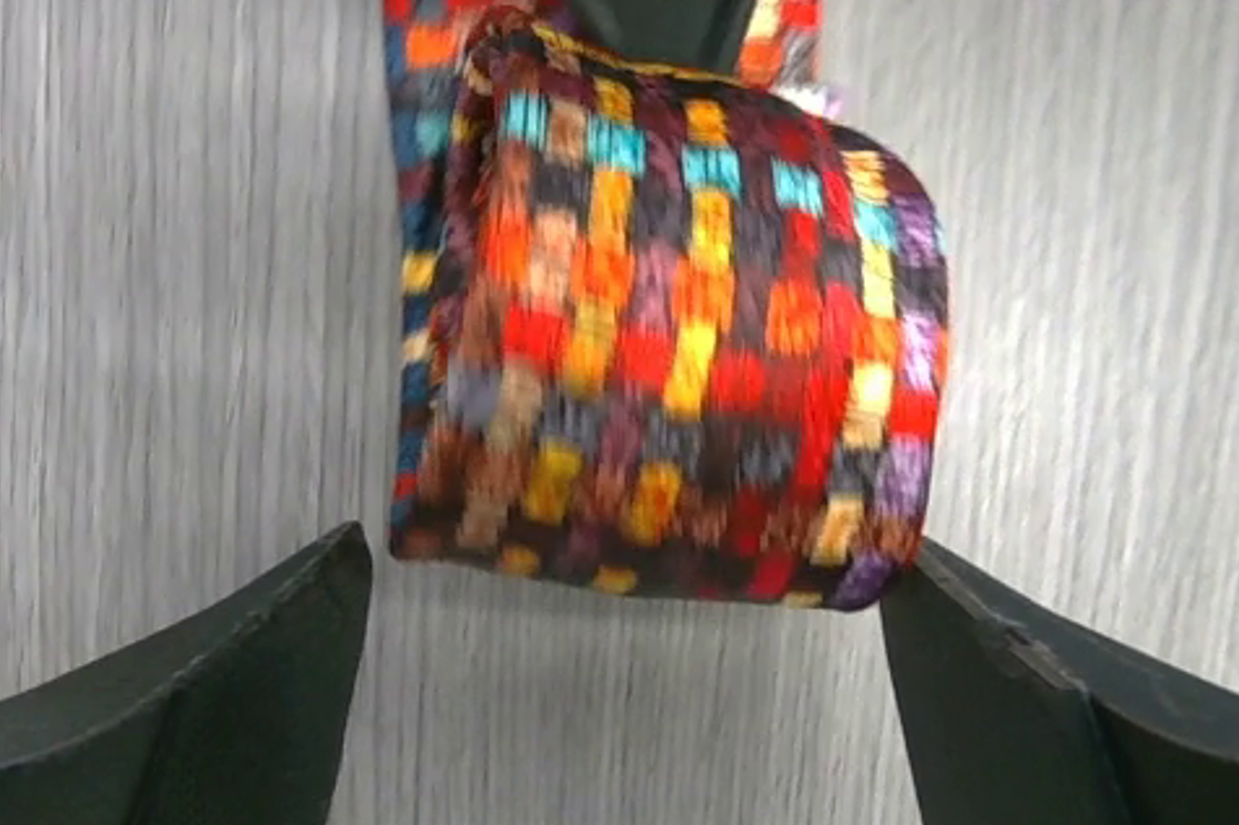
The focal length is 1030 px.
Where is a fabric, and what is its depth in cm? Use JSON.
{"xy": [683, 344], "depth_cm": 11.2}
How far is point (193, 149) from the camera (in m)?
0.17
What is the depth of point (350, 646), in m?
0.14
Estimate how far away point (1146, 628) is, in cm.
18.5
